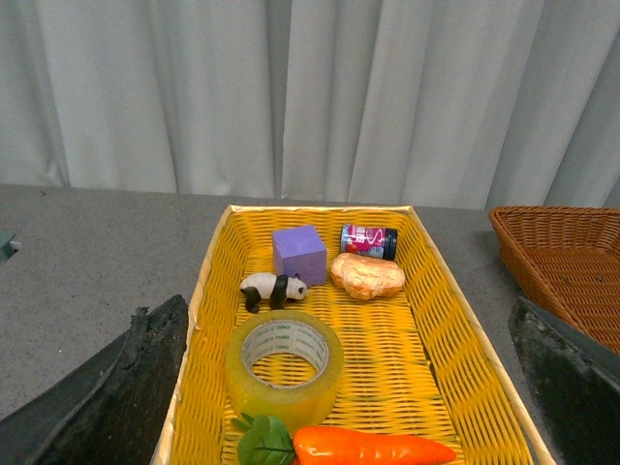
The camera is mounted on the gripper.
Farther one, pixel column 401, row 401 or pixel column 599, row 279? Pixel column 599, row 279
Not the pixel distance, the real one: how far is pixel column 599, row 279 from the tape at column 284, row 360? About 46.8 cm
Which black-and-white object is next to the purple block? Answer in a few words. The toy panda
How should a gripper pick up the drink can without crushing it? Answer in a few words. Grip its sides gently
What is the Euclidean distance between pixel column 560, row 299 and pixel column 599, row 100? About 40.7 cm
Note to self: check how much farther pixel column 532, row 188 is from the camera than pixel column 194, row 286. About 20.5 cm
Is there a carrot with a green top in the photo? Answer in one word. Yes
